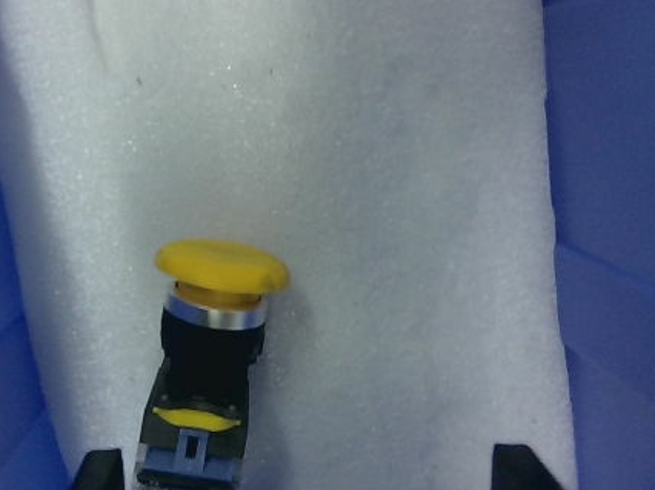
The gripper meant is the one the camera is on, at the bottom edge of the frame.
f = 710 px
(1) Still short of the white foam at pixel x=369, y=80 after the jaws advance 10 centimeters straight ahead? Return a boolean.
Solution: False
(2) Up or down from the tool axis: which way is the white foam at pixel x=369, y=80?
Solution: Go up.
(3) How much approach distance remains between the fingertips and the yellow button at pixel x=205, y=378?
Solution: 3.9 centimeters along the approach axis.
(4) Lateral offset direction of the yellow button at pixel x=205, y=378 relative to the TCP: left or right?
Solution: Left, no doubt.
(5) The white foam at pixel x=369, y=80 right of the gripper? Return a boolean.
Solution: True
